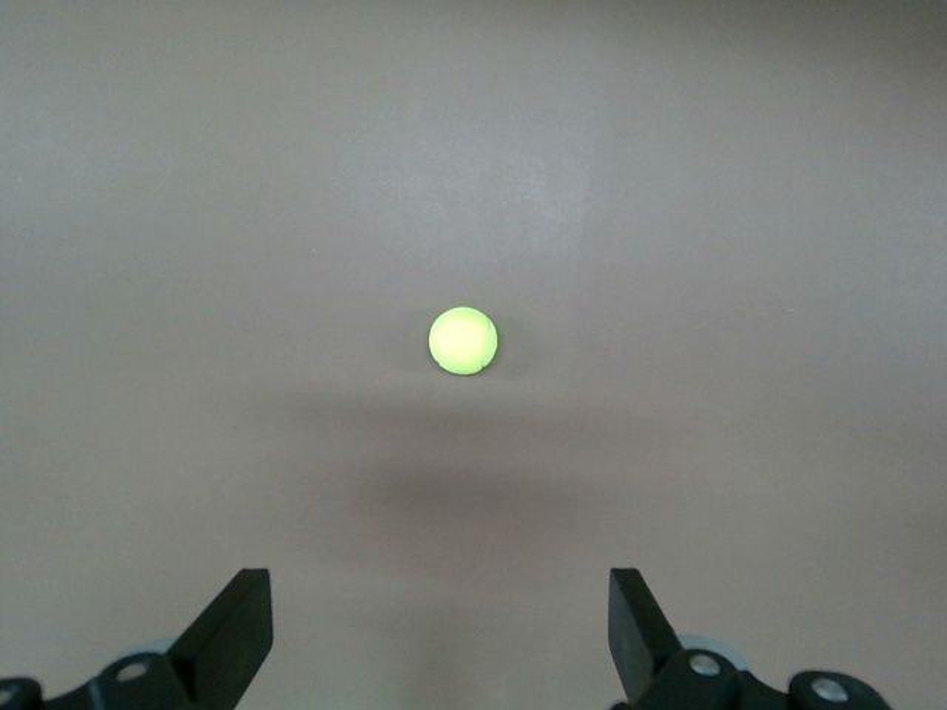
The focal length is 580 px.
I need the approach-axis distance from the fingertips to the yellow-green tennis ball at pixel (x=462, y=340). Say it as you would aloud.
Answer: thirty-eight centimetres
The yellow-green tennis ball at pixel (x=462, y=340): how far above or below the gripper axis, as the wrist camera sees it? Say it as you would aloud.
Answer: up: five centimetres
